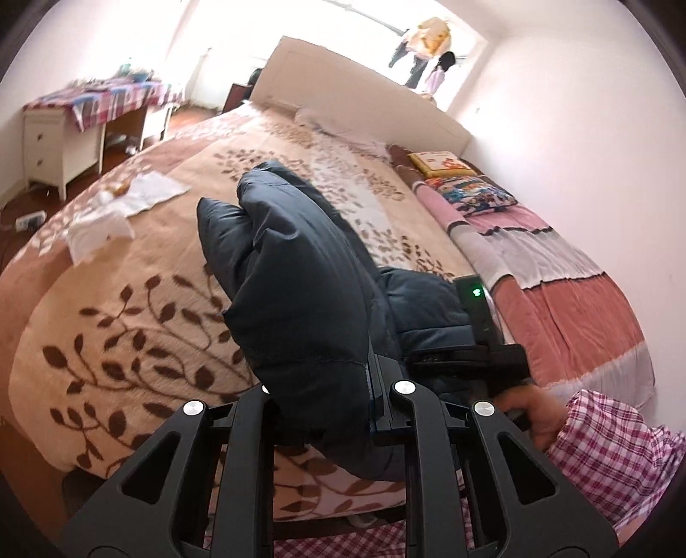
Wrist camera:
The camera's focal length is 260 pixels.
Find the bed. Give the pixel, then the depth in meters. (129, 275), 0.238 meters
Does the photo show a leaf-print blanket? Yes.
